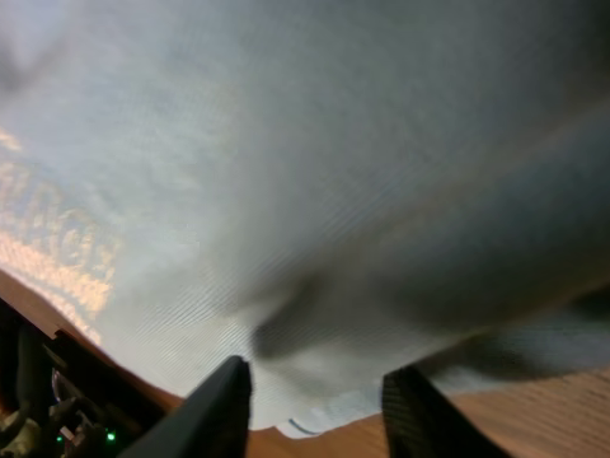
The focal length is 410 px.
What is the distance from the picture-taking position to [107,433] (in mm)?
339

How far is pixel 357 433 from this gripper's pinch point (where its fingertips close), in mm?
86

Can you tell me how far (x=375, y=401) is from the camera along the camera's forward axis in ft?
0.404

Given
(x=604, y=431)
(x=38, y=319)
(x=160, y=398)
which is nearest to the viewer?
(x=604, y=431)

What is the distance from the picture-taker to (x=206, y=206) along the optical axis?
0.075 meters

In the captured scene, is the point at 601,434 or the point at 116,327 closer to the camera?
the point at 601,434

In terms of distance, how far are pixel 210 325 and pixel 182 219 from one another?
2.8 cm

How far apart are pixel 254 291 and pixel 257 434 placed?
0.609 feet

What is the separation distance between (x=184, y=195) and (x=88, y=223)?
0.105 ft

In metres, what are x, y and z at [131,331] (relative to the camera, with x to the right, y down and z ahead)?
(-0.047, 0.028, 0.114)

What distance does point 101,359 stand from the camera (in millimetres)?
390

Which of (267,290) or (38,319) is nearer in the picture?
(267,290)

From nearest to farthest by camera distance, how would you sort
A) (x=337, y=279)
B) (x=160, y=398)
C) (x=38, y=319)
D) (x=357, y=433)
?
(x=337, y=279) → (x=357, y=433) → (x=160, y=398) → (x=38, y=319)

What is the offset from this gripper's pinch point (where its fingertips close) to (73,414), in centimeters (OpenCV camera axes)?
(-20.0, 12.4, 26.0)

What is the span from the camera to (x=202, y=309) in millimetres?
91

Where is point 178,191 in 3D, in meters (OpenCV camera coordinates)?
(-0.023, -0.007, 0.076)

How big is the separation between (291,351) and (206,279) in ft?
0.082

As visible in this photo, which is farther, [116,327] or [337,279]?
[116,327]

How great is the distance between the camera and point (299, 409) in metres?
0.122

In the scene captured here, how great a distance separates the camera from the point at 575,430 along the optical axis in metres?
0.099

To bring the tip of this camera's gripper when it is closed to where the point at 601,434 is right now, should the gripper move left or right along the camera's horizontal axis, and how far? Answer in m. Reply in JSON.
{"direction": "right", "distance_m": 0.067}

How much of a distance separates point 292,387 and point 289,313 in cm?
3.6

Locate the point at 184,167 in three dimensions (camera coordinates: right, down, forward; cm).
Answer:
(-2.1, -1.1, 7.2)

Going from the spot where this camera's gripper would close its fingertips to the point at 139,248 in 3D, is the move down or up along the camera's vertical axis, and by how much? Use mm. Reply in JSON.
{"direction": "up", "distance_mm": 30}

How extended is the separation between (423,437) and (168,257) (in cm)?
5.9

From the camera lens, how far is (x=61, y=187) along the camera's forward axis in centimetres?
9.1

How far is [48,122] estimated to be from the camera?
0.080 meters
